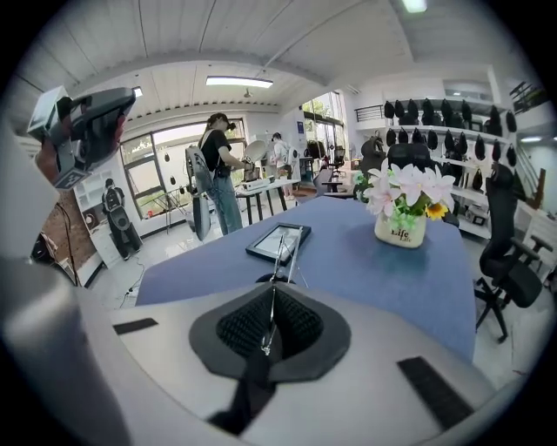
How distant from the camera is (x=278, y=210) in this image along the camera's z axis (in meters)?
3.009

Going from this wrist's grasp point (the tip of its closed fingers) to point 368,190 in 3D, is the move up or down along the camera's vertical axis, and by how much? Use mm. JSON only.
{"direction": "up", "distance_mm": 122}

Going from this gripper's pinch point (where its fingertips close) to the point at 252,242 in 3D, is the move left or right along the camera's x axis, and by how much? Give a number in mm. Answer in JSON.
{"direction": "left", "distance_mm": 56}

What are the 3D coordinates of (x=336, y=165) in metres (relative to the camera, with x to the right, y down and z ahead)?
(2.470, -2.212, 4.901)

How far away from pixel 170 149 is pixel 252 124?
2.551 m

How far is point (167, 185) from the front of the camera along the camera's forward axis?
301.5 cm

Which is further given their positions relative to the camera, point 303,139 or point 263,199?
point 303,139

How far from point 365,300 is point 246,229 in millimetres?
393

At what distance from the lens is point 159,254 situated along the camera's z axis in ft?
6.617

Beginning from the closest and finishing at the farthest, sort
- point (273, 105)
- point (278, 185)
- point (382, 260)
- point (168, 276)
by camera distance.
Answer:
point (382, 260)
point (168, 276)
point (278, 185)
point (273, 105)

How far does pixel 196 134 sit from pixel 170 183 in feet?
5.194

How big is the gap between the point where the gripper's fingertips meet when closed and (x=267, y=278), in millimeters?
116

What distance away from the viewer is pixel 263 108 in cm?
339.3

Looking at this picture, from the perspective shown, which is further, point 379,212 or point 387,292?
point 379,212

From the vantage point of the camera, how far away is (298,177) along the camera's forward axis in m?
4.373

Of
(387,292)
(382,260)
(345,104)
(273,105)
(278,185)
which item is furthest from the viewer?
(345,104)

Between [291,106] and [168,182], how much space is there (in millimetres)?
4243

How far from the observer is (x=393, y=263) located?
0.687ft

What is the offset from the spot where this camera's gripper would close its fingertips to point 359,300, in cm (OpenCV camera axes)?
(13.8, 7.4, 6.3)

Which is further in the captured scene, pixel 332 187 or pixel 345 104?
pixel 345 104

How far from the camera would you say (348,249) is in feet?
0.929

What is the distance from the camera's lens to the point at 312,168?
4865 mm

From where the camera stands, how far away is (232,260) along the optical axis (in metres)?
0.313

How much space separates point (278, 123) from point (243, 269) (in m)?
4.979

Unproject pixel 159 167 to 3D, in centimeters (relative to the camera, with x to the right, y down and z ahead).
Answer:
(-318.6, -143.1, 276.9)

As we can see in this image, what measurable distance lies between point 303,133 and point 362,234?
214.74 inches

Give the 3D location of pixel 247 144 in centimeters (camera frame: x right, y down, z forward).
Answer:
(-89.8, -239.4, 378.3)
